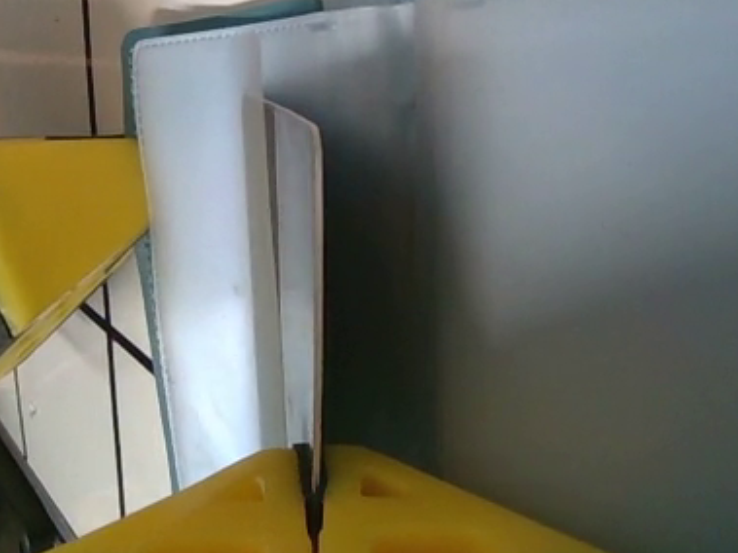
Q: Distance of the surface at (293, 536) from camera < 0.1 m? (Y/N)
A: Y
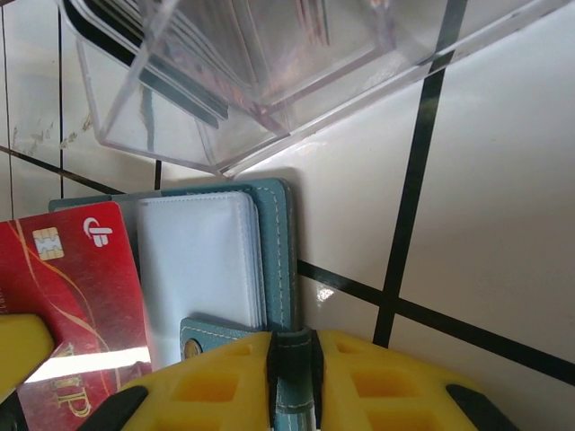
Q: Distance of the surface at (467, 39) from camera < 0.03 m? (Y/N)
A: N
